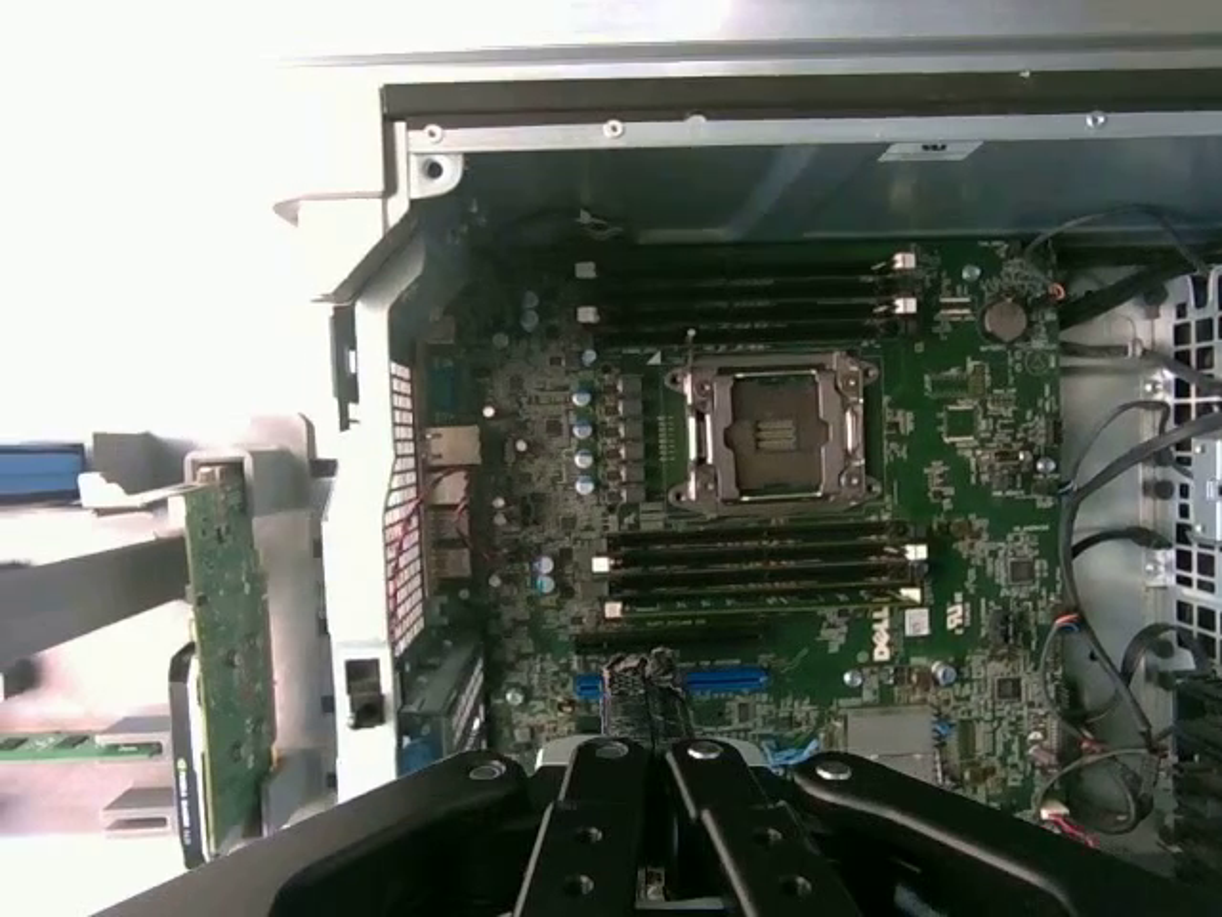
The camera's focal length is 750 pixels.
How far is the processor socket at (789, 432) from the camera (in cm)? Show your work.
Physical size ≈ 8.3 cm
Edge pixels: (687, 437), (861, 430)
Size in the image = √((861 − 687)² + (437 − 430)²) = 174 px
Distance from the camera = focal length × physical size / size in the image = 750 × 8.3 / 174 = 35.8 cm
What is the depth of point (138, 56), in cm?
36.5
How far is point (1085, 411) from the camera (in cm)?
37.5
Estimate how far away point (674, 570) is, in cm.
35.8
